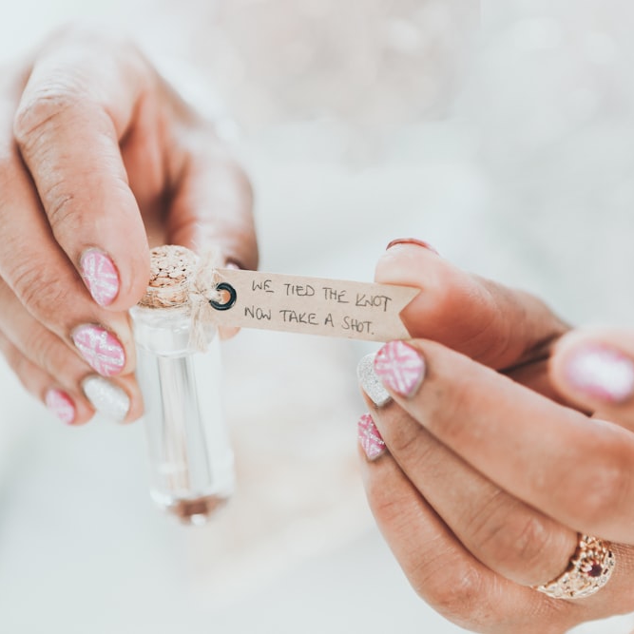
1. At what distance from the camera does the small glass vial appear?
Estimated at 29.0 centimeters.
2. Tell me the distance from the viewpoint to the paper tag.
About 24.8 centimeters from the camera.
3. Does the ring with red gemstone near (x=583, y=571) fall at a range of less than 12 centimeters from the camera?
No
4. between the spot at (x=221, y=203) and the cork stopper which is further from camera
The spot at (x=221, y=203) is further away.
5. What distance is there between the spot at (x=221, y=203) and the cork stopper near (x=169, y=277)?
About 6.7 centimeters.
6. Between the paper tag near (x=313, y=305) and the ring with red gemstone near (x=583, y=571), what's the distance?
Looks like 10.0 centimeters.
